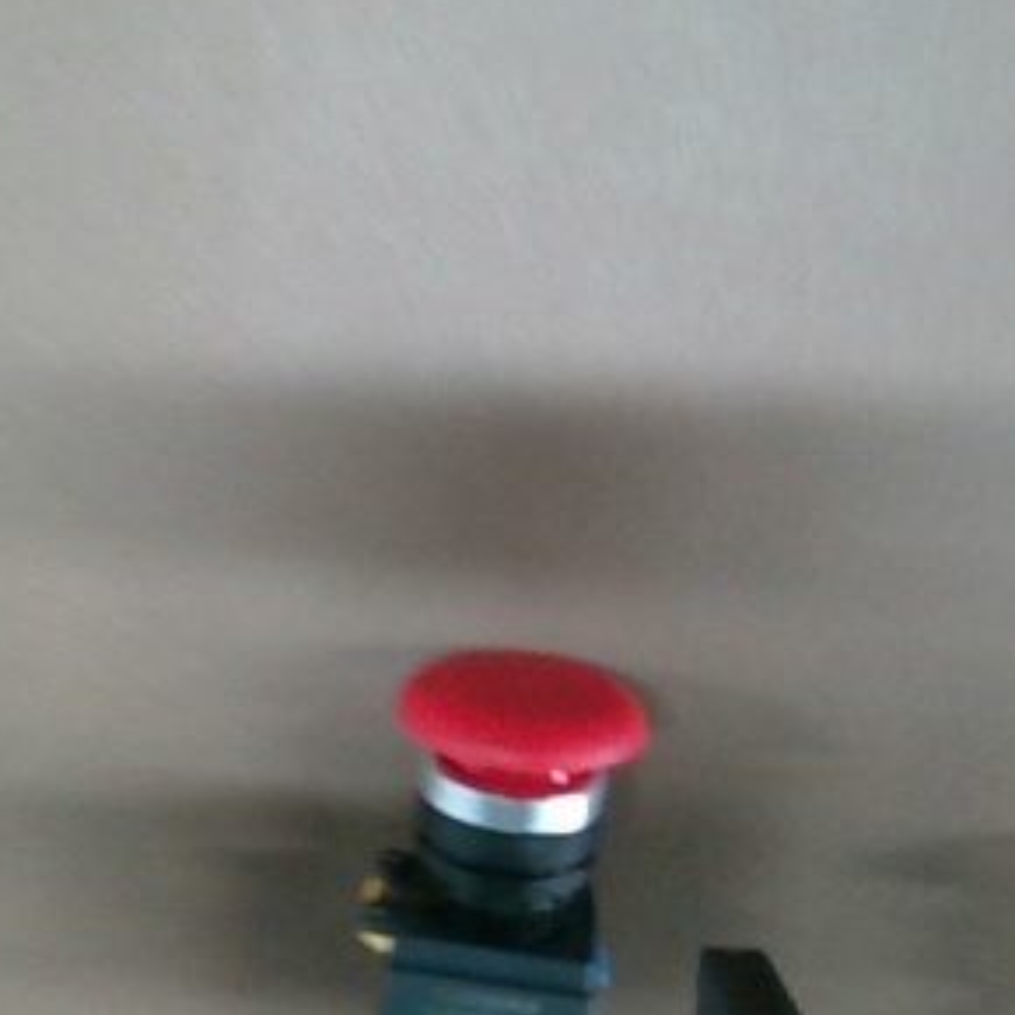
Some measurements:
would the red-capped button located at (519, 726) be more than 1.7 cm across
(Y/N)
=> Y
